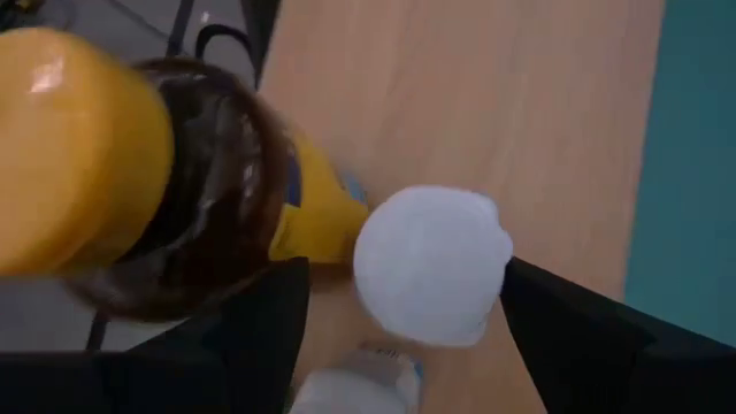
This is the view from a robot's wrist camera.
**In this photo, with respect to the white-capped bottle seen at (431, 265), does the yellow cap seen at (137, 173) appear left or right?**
Left.

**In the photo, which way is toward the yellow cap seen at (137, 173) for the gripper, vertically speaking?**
Up.

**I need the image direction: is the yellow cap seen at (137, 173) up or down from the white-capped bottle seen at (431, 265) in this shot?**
Up.

